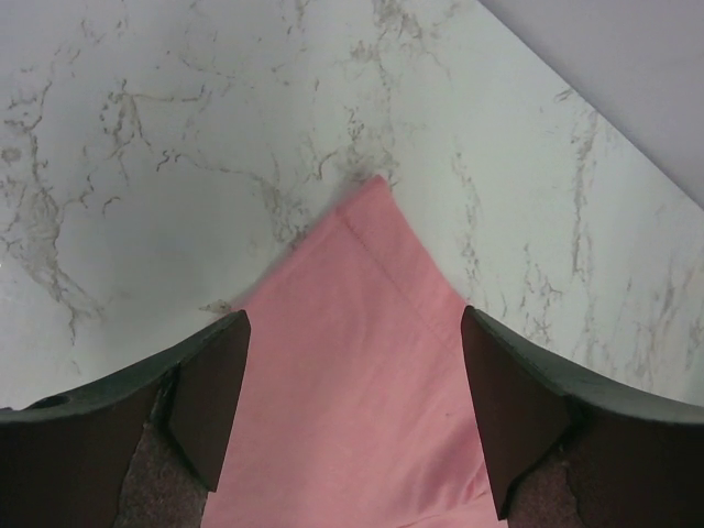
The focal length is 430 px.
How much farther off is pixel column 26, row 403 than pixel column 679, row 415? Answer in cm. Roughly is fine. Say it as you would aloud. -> Seven centimetres.
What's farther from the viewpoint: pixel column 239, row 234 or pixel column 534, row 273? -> Pixel column 534, row 273.
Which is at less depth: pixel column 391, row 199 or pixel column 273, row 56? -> Pixel column 273, row 56.
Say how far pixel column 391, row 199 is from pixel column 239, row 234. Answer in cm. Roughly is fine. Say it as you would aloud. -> Seven centimetres.
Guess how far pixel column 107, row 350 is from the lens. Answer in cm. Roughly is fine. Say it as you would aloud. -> Fifteen centimetres.
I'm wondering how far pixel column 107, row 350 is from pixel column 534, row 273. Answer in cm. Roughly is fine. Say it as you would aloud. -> Twenty-two centimetres.
